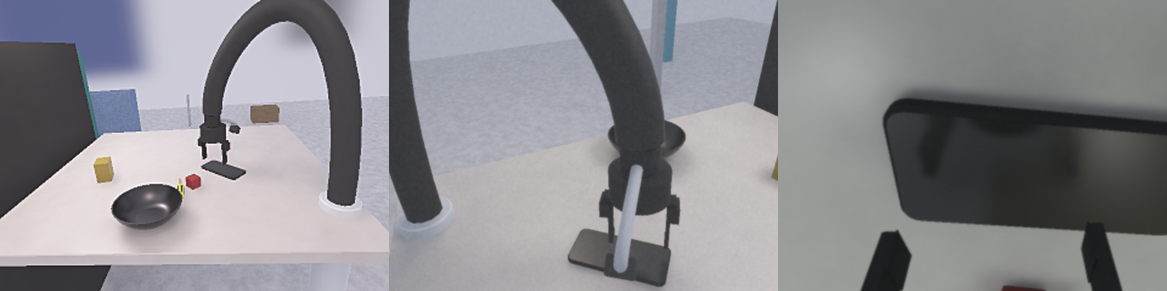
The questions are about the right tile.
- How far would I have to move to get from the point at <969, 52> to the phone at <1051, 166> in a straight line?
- Estimated: 56 millimetres.
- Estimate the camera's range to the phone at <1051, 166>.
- The depth is 117 millimetres.
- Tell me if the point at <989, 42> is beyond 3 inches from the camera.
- yes
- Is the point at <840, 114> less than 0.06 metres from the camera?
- no
